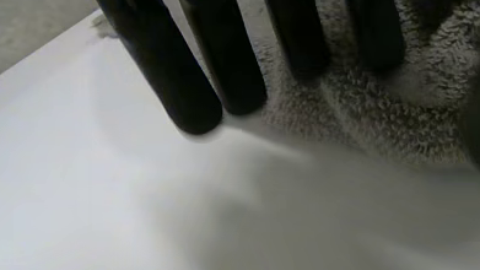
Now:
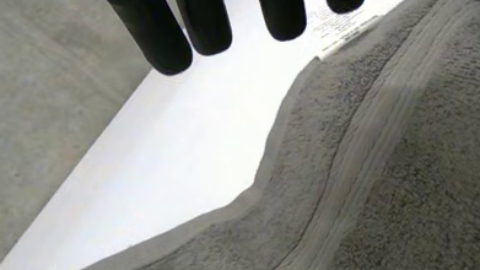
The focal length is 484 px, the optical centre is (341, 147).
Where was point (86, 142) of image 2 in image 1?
[61, 25]
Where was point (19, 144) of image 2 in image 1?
out of view
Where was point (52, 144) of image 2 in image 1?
[20, 13]
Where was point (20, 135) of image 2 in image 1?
out of view
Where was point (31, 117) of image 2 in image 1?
out of view
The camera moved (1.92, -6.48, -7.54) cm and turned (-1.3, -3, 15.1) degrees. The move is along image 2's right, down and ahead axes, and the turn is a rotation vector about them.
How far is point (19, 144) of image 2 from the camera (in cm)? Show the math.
In image 1: out of view, so can't triangulate
Depth by eye ≈ 61.0 cm
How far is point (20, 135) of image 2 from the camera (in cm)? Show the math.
In image 1: out of view, so can't triangulate
Depth by eye ≈ 61.0 cm
